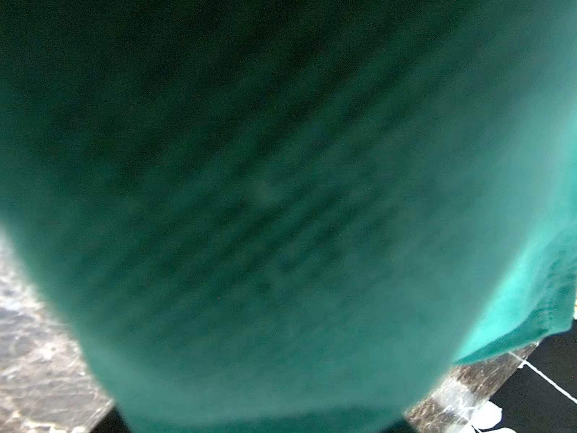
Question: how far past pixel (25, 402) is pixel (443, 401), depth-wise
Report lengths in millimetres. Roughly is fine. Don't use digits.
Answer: two hundred ninety-six millimetres

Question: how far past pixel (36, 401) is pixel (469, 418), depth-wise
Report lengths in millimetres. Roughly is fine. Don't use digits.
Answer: four hundred forty-two millimetres

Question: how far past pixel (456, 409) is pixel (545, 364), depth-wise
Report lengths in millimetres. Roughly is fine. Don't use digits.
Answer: one hundred twenty-nine millimetres

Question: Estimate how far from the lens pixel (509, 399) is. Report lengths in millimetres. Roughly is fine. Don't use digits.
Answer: five hundred seventy-one millimetres

